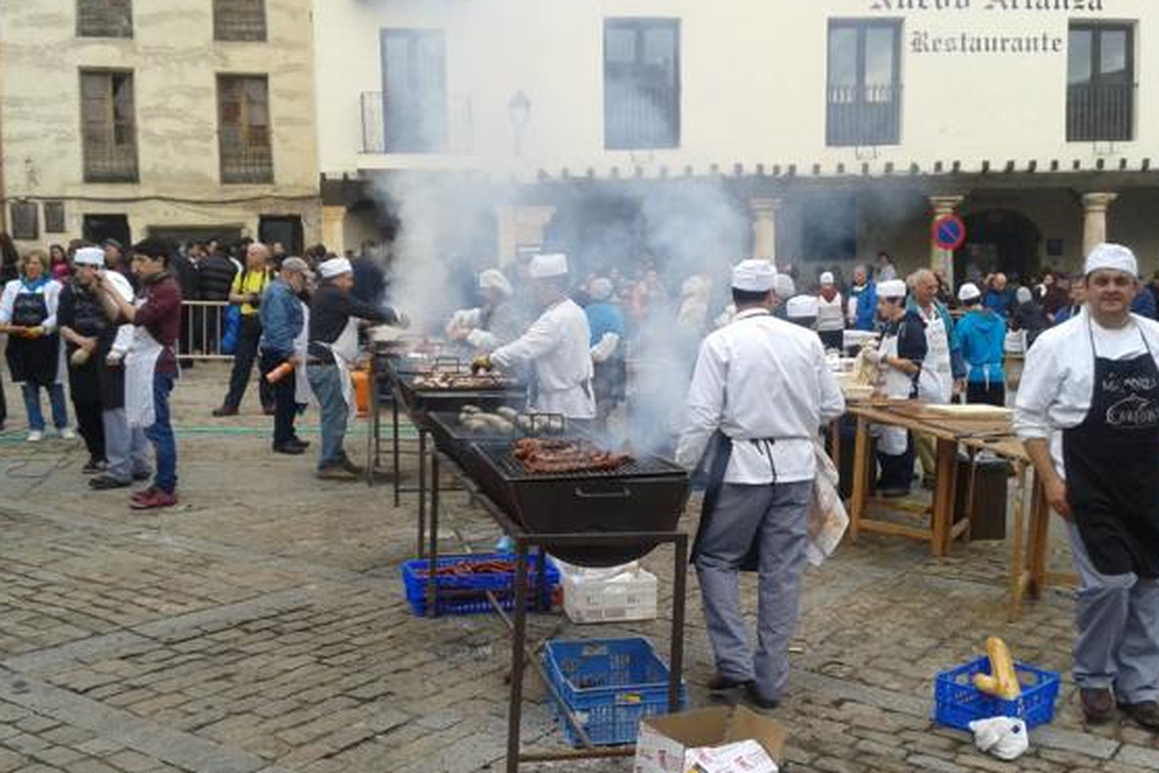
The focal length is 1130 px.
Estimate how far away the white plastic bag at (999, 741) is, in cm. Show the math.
Opposite edges: (972, 737), (1029, 738)
Physical size: about 20.7 cm
Apparent size = sqrt((1029 - 972)^2 + (738 - 737)^2) = 57 px
Depth = focal length * physical size / apparent size = 1130 * 20.7 / 57 = 410.4 cm
